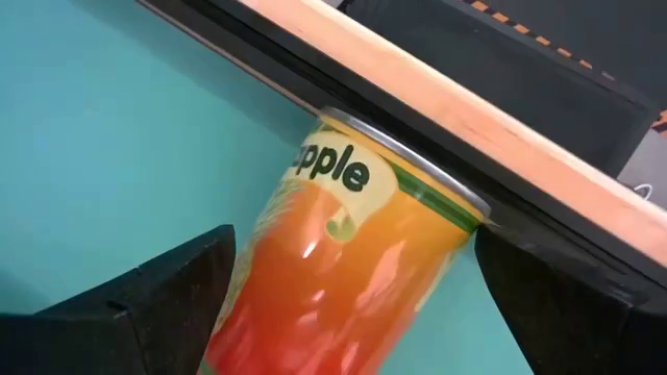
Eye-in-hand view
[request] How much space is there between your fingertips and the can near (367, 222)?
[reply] 0.7 inches
